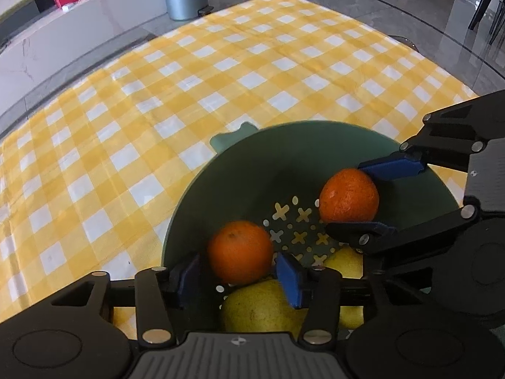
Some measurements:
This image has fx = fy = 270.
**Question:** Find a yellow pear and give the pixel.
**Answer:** column 259, row 308

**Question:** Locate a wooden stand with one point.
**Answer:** I don't see the wooden stand anywhere in the frame.

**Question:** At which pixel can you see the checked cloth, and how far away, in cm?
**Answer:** column 127, row 112, 32.5 cm

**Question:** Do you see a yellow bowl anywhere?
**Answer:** no

